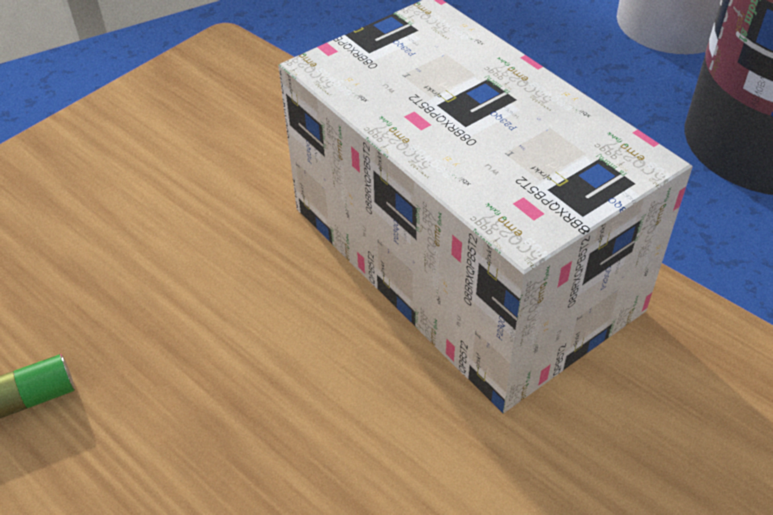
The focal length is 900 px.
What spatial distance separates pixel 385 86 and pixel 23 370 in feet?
0.53

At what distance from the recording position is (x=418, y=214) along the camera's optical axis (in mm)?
296

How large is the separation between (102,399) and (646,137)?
0.21 meters

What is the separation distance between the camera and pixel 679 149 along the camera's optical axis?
40.9 centimetres

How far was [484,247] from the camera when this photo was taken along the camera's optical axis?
0.27m

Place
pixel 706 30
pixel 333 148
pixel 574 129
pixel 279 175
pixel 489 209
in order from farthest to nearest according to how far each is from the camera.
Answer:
pixel 706 30, pixel 279 175, pixel 333 148, pixel 574 129, pixel 489 209

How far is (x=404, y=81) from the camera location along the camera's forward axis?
321mm

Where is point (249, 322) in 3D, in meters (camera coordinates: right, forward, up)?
(-0.053, 0.345, -0.025)

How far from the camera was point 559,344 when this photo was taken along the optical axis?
309mm

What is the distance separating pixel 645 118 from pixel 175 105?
8.85 inches

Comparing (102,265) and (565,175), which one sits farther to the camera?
(102,265)

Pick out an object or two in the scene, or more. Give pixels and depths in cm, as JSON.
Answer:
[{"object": "box", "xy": [479, 193], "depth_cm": 28.2}]

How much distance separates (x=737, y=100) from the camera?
0.37 m

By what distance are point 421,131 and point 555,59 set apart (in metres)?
0.18

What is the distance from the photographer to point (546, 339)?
300mm

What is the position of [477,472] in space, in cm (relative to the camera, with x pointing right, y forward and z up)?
(3.0, 30.1, -7.2)

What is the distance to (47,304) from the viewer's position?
0.35 metres

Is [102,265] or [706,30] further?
[706,30]
